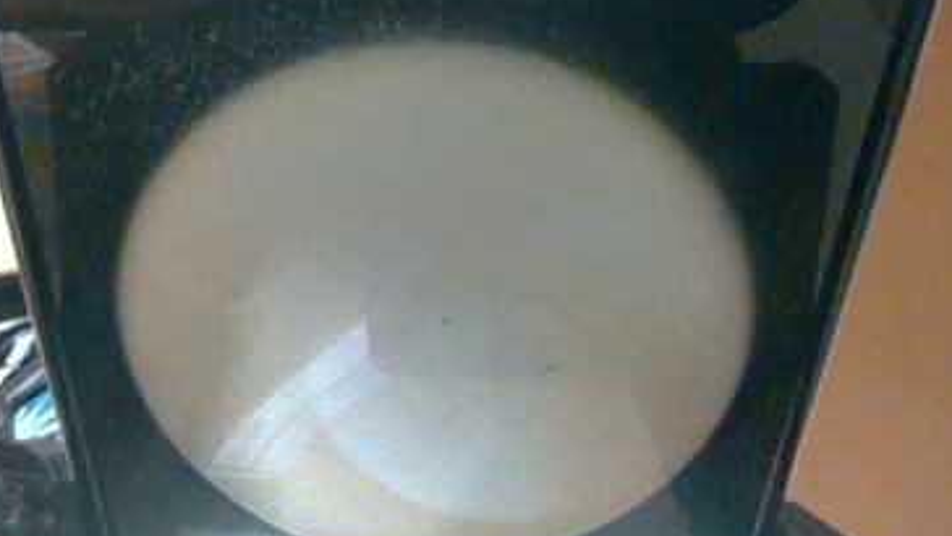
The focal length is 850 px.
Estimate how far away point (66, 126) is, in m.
0.07
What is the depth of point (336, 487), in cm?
8.6
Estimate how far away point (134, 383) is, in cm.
8.0
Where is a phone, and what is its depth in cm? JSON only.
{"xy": [445, 43], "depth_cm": 6.7}
